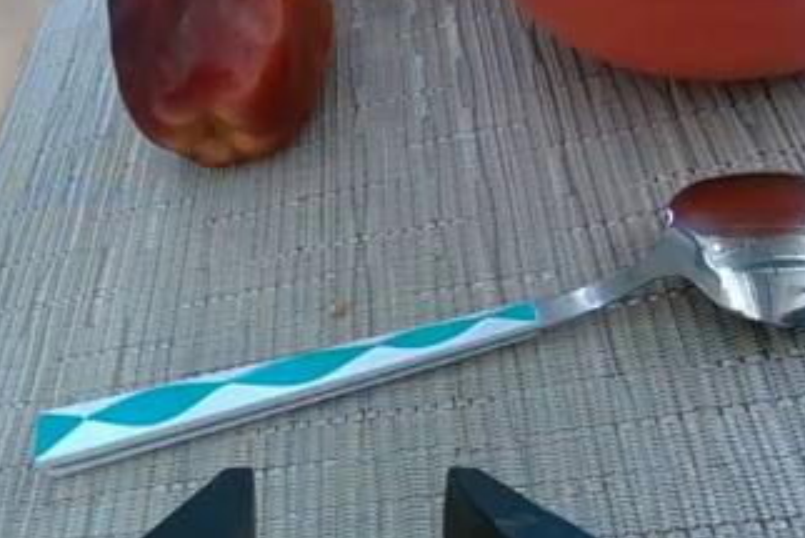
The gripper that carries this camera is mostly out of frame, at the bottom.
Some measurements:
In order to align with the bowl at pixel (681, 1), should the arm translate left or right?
I'm going with right.

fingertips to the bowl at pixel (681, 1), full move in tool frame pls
Go 6.8 cm to the right, 6.9 cm up and 8.3 cm forward.

